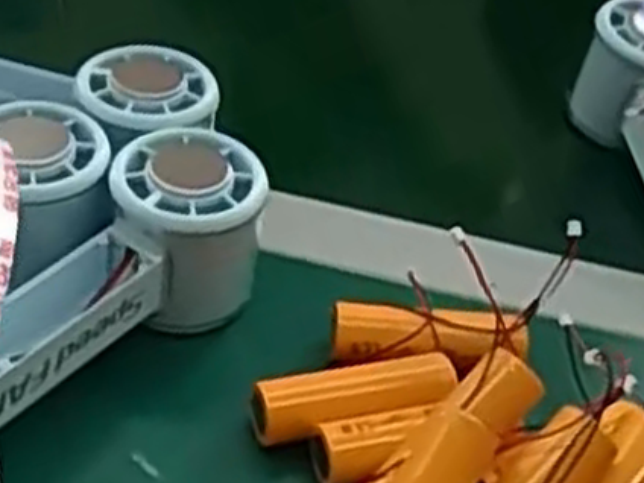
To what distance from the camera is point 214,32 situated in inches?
40.29

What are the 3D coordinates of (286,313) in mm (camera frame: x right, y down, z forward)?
(-14, 28, 458)

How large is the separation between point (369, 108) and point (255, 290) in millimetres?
679

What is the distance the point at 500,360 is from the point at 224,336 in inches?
4.33

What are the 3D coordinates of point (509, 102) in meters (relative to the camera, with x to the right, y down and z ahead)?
(0.170, -0.127, 1.069)

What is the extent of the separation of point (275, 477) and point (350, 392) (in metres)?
0.04

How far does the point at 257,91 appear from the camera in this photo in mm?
1096

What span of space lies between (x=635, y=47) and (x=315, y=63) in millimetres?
562

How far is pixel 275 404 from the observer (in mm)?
401

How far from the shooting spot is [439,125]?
112.0 centimetres

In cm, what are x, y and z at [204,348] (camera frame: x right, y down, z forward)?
(-4.4, 4.0, 43.9)

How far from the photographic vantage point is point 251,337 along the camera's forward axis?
0.45 m

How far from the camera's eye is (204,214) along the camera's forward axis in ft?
1.35

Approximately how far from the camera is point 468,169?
43.07 inches

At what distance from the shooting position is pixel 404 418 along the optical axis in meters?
0.40

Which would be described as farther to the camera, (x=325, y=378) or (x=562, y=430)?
(x=325, y=378)

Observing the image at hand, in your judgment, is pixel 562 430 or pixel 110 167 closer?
pixel 562 430

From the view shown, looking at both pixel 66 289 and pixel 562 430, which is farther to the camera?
pixel 66 289

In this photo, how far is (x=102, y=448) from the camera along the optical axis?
1.303 ft

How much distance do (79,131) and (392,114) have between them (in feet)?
2.32

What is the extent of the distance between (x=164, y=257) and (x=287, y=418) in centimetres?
7.3
